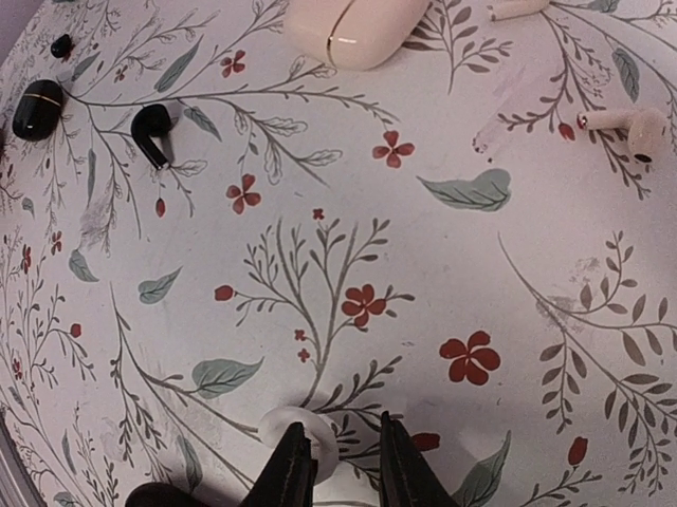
### If this image were spun half a turn, would the gripper appear left of the black stemmed plastic earbud @ column 151, row 121?
yes

### Turn the photo upside down with a half-turn. Is the white earbud @ column 640, row 124 then to the right or left of the black stemmed plastic earbud @ column 151, row 121?
left

### Without any mirroring error, which side of the gripper does the white earbud @ column 640, row 124 show up on in the camera image, left or right?
right

